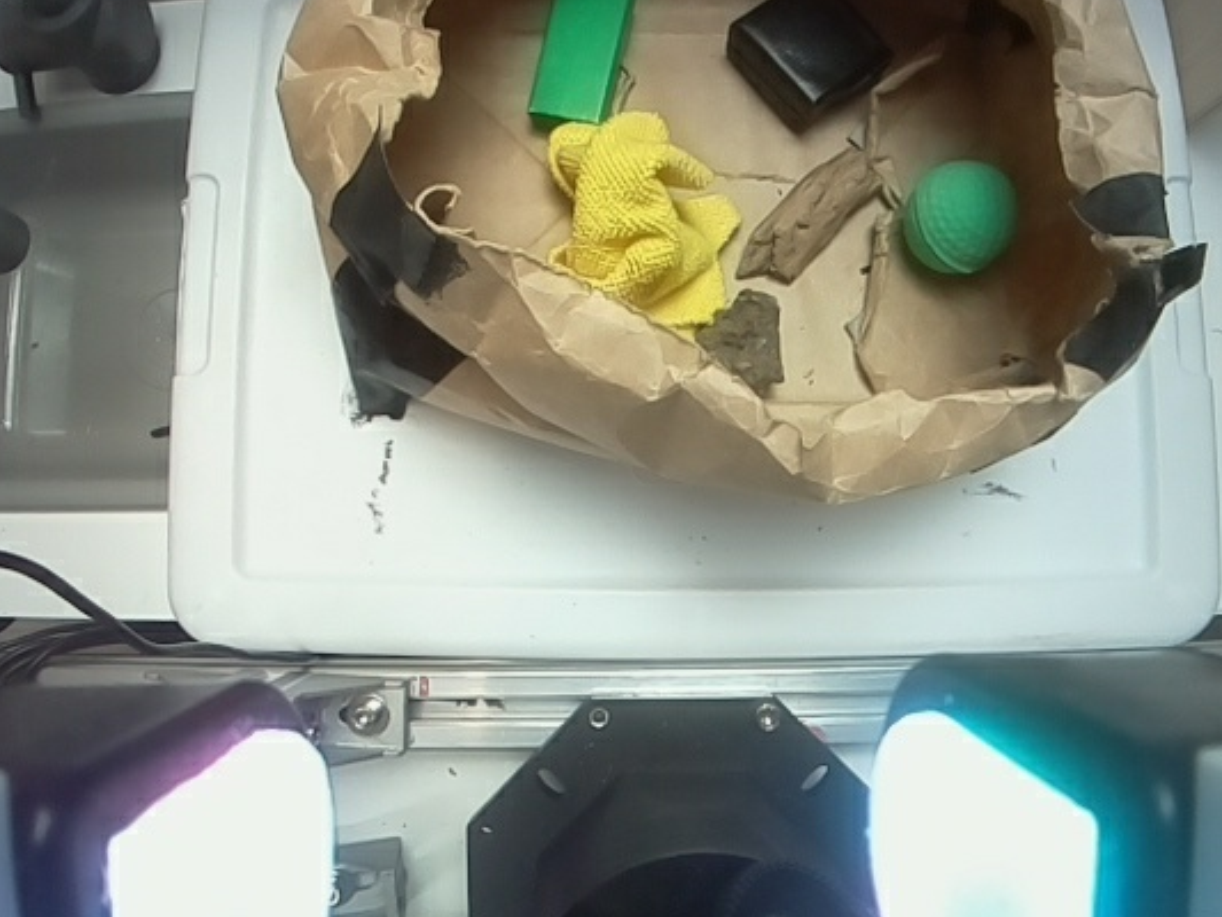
1. Need depth of the yellow cloth from the camera.
24.4 centimetres.
2. need width of the black box
4.5 centimetres.
3. In this image, is the green ball narrower than 7 centimetres? (Y/N)
Y.
